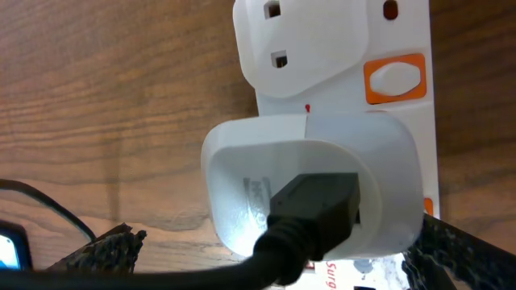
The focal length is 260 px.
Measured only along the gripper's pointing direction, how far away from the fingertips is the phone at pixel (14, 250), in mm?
97
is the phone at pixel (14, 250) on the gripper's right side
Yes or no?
No
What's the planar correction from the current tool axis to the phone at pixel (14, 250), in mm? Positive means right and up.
(-214, -112)
